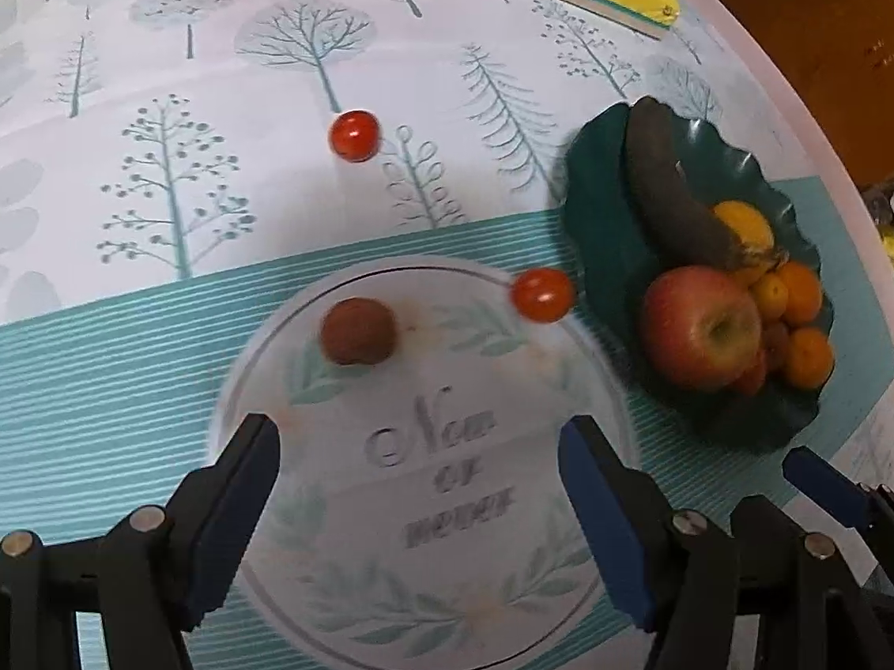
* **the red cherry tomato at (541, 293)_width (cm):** 3
